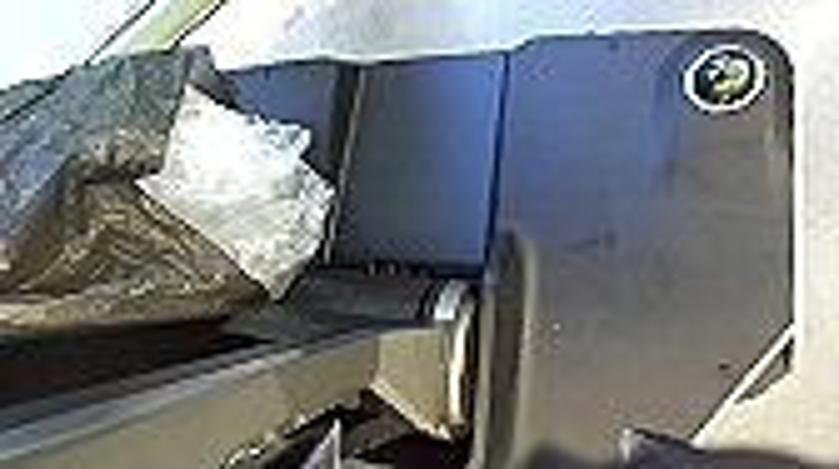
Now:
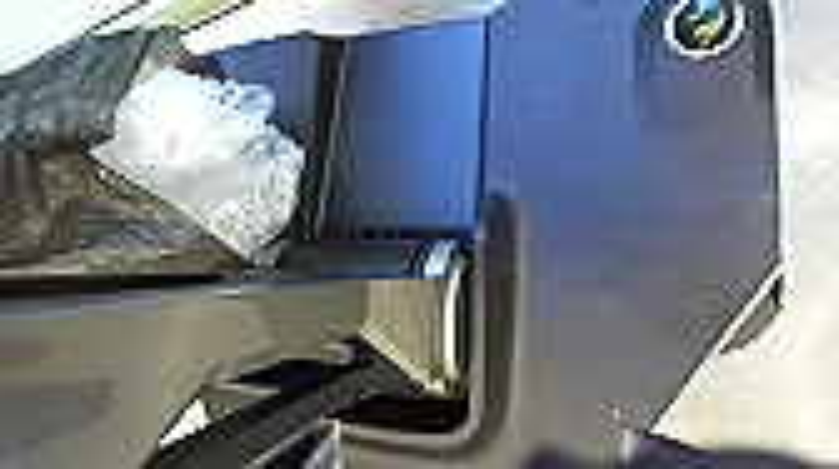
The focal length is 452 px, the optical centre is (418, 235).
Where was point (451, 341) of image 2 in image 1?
[459, 386]
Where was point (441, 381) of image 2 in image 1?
[446, 427]
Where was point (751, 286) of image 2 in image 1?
[761, 347]
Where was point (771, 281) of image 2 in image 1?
[781, 344]
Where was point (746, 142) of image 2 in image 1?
[761, 198]
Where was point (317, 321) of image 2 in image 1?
[331, 383]
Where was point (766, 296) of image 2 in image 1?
[776, 357]
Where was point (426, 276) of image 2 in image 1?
[436, 321]
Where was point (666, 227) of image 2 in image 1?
[678, 278]
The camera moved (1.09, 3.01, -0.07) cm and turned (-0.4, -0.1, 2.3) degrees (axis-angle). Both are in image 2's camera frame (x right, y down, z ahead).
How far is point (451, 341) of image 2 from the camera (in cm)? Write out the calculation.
Match in image 1: (459, 386)
Lens distortion: small
With the camera's turn undone = (459, 386) rotated by (0.4, 0.1, -2.3) degrees = (466, 381)
Shift in y = 381 - 341 = 40 px
Pixels from centre = 381 - 235 = 146 px
Depth = (focal length * move down - pixels from centre * move ahead) / shift = (452 * 3.01 - 146 * (-0.07)) / 40 = (1360.52 - (-10.22)) / 40 = 1370.74 / 40 = 34.3 cm
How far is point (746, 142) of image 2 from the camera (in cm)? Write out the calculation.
Match in image 1: (761, 198)
Lens distortion: small
With the camera's turn undone = (761, 198) rotated by (0.4, 0.1, -2.3) degrees = (761, 181)
Shift in y = 181 - 142 = 39 px
Pixels from centre = 181 - 235 = -54 px
Depth = (focal length * move down - pixels from centre * move ahead) / shift = (452 * 3.01 - (-54) * (-0.07)) / 39 = (1360.52 - 3.78) / 39 = 1356.74 / 39 = 34.8 cm
